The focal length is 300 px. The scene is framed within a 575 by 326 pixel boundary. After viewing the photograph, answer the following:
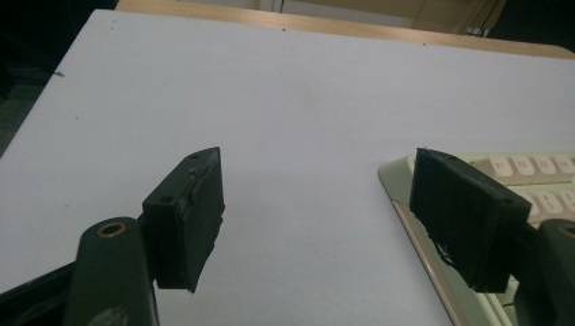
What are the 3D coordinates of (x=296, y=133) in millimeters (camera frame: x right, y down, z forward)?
(7, -23, 228)

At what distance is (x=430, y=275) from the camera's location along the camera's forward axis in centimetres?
16.5

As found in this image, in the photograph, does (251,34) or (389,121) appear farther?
(251,34)

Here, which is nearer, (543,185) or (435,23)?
(543,185)

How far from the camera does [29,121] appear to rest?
0.188 metres

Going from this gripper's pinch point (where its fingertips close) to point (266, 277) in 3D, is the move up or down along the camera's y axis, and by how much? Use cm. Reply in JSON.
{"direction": "down", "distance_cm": 5.6}

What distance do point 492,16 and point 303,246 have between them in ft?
6.319

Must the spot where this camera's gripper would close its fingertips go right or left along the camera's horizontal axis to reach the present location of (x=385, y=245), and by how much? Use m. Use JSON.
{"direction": "right", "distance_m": 0.049}

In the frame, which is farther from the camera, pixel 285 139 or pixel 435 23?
pixel 435 23

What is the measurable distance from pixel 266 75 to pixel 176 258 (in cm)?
23.2

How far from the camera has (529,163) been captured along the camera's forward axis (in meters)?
0.192

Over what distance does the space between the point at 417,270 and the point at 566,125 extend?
29.5 centimetres

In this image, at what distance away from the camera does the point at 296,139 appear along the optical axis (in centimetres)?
22.4

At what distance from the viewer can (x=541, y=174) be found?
190mm

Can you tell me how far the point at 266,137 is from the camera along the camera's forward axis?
0.219 metres

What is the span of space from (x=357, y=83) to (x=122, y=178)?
229 millimetres

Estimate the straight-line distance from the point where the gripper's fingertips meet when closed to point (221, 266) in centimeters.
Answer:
7.5

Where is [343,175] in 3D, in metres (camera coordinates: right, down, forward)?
(0.039, 0.009, 0.207)

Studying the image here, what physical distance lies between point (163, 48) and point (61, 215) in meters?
0.186

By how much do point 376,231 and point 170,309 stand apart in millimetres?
120

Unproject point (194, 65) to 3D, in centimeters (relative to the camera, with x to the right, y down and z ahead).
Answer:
(-8.4, -8.8, 26.7)

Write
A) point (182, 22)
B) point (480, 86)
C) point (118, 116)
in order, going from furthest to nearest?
1. point (480, 86)
2. point (182, 22)
3. point (118, 116)

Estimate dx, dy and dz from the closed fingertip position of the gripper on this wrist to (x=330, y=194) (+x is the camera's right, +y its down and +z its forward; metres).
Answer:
(0.018, 0.019, 0.082)

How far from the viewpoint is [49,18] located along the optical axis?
3.073 feet

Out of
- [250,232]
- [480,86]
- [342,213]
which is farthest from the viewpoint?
[480,86]

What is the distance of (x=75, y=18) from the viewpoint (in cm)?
94.5

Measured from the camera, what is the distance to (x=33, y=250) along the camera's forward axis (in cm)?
13.5
